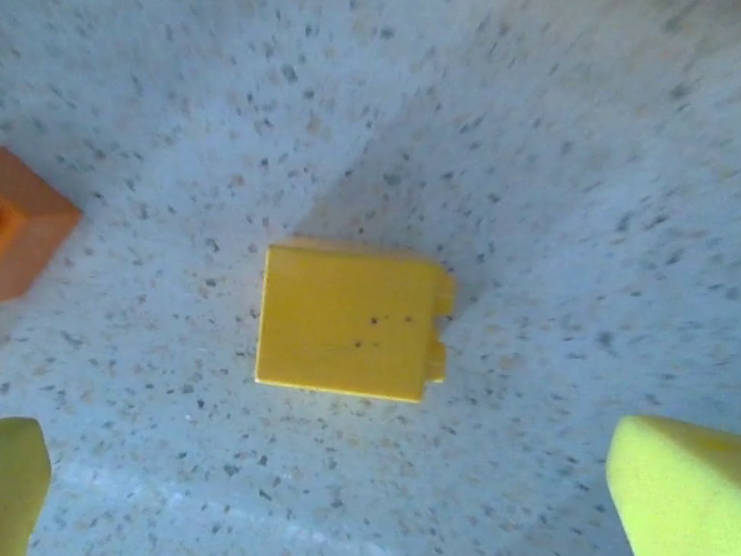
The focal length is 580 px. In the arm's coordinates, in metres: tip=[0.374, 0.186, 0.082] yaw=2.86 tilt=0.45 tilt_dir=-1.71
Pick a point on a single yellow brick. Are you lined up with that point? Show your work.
Single yellow brick: at (353, 322)
Going straight down, the gripper lands at: (337, 382)
Gap right in the picture ≈ 0.003 m
Gap up in the picture ≈ 0.013 m
Picture right, in the arm's axes = (cos(yaw), sin(yaw)) = (cos(2.86), sin(2.86)) = (-0.961, 0.278)
Picture up, in the arm's axes = (-sin(yaw), cos(yaw)) = (-0.278, -0.961)
Move = gap right × picture right + gap up × picture up = 0.003 × (-0.961, 0.278) + 0.013 × (-0.278, -0.961) = (-0.006, -0.012) m
Goal = tip + move = (0.374, 0.186) + (-0.006, -0.012) = (0.368, 0.174) m
Distance to move = √((-0.006)² + (-0.012)²) = 0.013 m
Lined up (within 0.02 m)? 0.013 < 0.02, so yes
